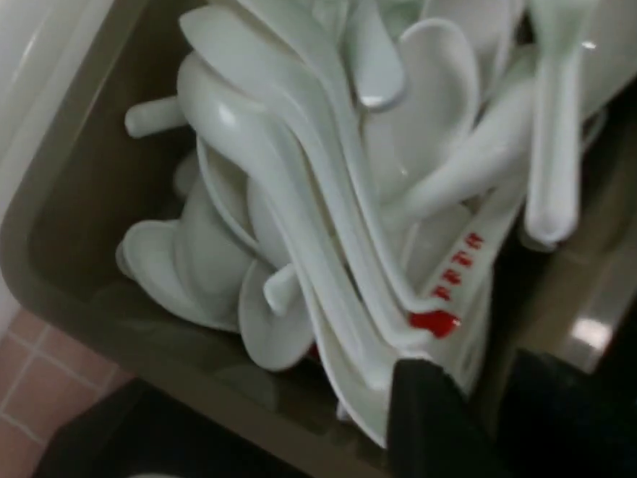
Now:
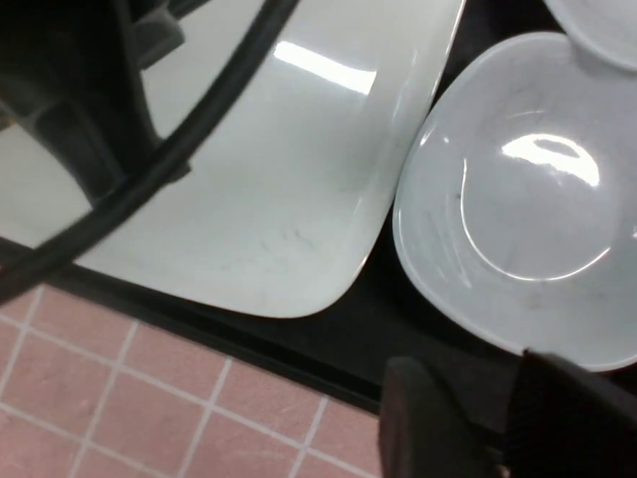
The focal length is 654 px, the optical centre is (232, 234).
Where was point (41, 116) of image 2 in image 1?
moved
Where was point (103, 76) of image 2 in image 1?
moved
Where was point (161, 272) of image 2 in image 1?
out of view
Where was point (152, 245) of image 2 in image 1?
out of view
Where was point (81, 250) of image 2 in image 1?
moved
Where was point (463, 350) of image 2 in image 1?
out of view
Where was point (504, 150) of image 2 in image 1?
out of view
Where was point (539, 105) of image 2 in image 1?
out of view
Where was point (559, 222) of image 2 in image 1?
out of view
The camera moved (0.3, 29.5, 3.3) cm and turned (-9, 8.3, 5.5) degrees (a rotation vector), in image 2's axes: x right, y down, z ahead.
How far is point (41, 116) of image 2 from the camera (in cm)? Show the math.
Same point in image 1: it moved, so can't triangulate
Depth by eye ≈ 15.2 cm
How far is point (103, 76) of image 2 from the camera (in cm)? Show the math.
Same point in image 1: it moved, so can't triangulate
Depth by eye ≈ 15.0 cm
